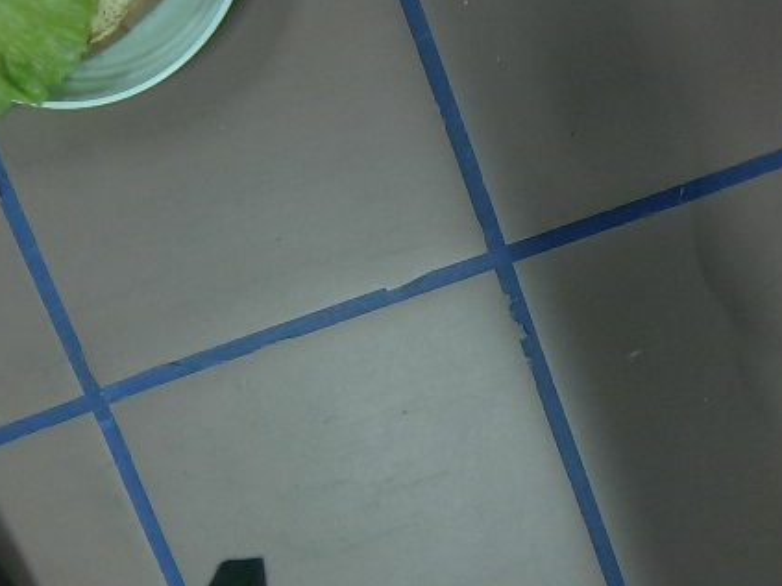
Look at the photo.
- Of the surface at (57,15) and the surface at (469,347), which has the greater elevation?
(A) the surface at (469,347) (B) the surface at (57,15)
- (B) the surface at (57,15)
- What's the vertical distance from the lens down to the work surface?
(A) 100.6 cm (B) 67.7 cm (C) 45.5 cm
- (C) 45.5 cm
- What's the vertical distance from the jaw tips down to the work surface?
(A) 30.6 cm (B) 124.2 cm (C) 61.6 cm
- (A) 30.6 cm
